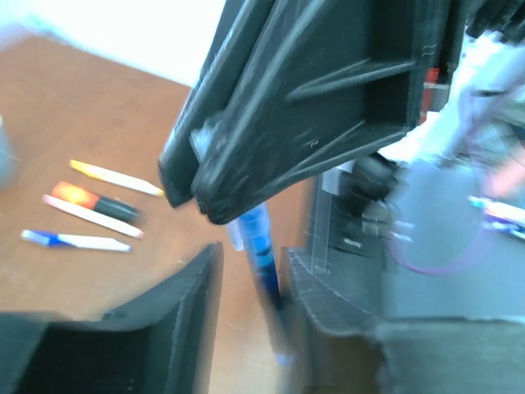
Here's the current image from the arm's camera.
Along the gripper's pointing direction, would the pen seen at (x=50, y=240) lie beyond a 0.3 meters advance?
no

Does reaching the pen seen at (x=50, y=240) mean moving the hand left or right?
It's left for the pen seen at (x=50, y=240).

